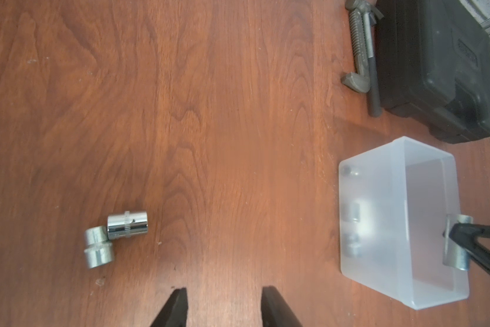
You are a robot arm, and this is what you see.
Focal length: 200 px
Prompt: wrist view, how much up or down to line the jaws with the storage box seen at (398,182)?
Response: Shift 0.004 m up to line up.

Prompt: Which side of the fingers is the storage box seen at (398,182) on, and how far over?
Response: For the storage box seen at (398,182): 0.160 m right.

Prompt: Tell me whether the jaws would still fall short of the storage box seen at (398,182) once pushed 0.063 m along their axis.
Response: Yep.

